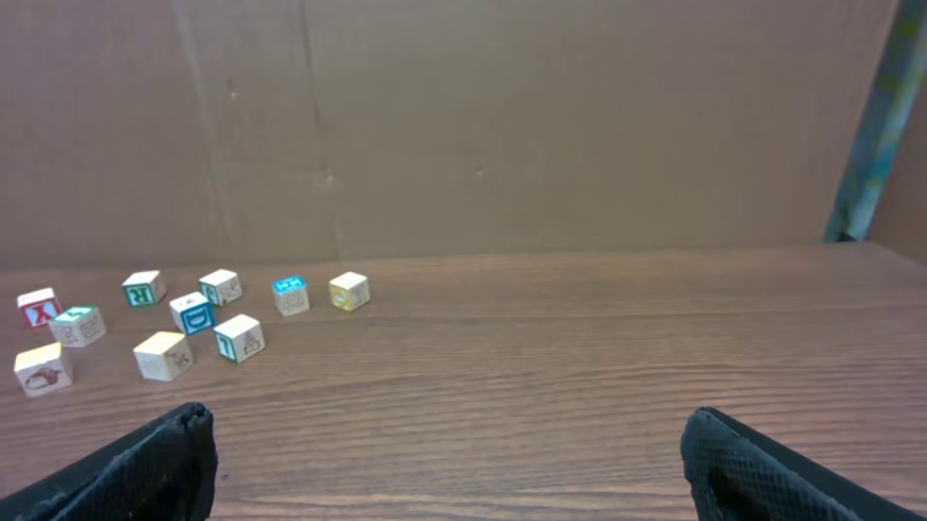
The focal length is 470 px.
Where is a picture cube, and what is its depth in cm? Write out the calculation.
Location: (44, 368)
Endpoints: (36, 349), (51, 392)
Span in pixels = √((51 − 36)² + (392 − 349)²) = 46 px
Physical span ≈ 4.0 cm
Depth = focal length × physical span ÷ span in pixels = 470 × 4.0 ÷ 46 = 40.9 cm
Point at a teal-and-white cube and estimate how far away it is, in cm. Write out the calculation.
Location: (191, 308)
Endpoints: (186, 295), (198, 331)
Span in pixels = √((198 − 186)² + (331 − 295)²) = 38 px
Physical span ≈ 4.0 cm
Depth = focal length × physical span ÷ span in pixels = 470 × 4.0 ÷ 38 = 49.5 cm
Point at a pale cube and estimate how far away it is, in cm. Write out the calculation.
Location: (78, 327)
Endpoints: (68, 309), (89, 344)
Span in pixels = √((89 − 68)² + (344 − 309)²) = 41 px
Physical span ≈ 4.1 cm
Depth = focal length × physical span ÷ span in pixels = 470 × 4.1 ÷ 41 = 47.0 cm
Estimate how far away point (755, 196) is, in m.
0.603
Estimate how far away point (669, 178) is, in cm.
59.5
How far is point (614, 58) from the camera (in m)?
0.535
